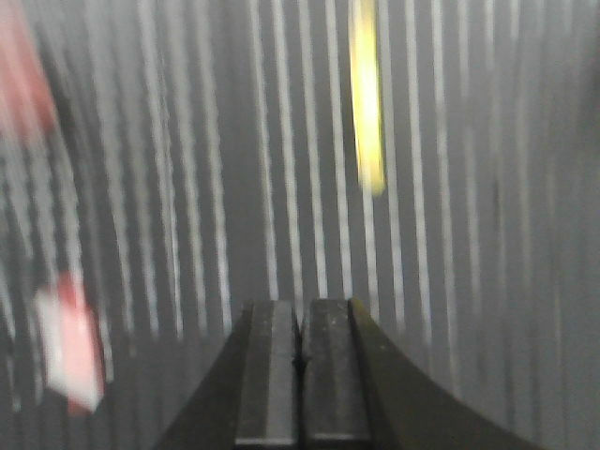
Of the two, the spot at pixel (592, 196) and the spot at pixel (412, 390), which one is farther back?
the spot at pixel (592, 196)
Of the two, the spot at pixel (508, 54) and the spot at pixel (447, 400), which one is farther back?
the spot at pixel (508, 54)
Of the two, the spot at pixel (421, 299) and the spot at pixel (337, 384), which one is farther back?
the spot at pixel (421, 299)
